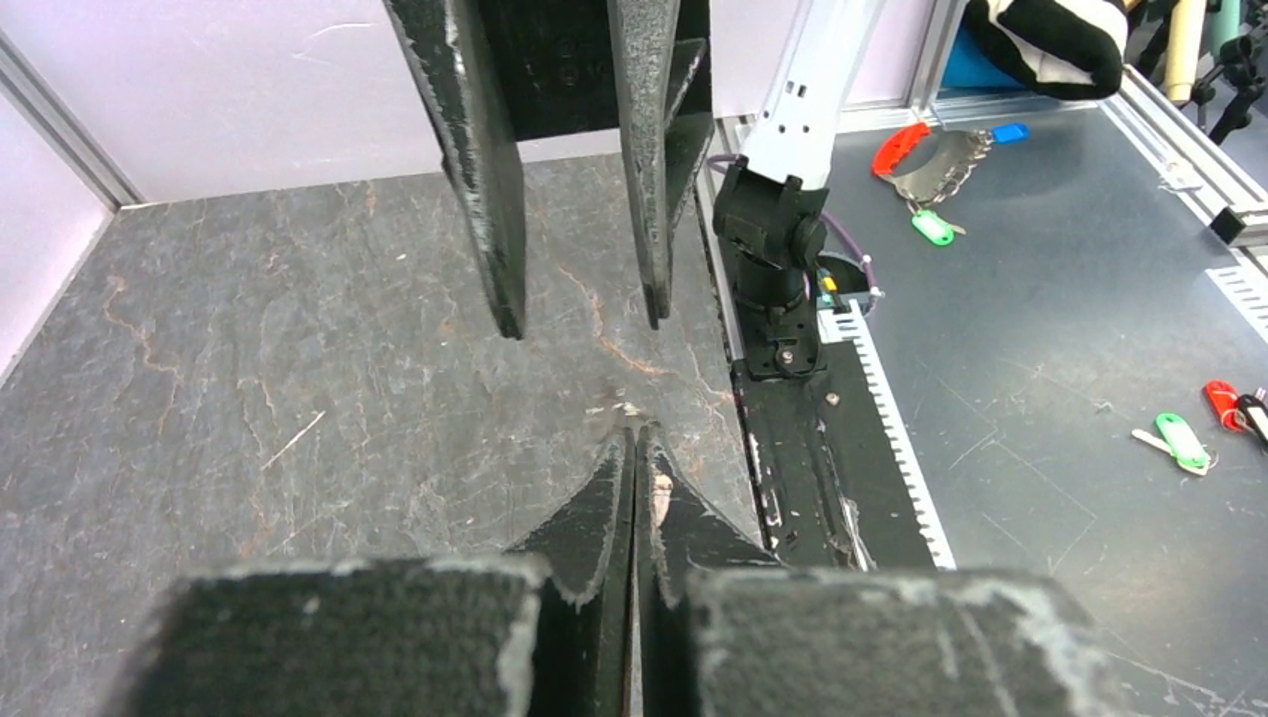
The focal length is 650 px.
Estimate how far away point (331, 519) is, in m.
0.517
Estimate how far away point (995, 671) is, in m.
0.030
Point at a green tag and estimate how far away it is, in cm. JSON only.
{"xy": [1177, 433], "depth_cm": 50.6}
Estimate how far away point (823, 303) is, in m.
0.621
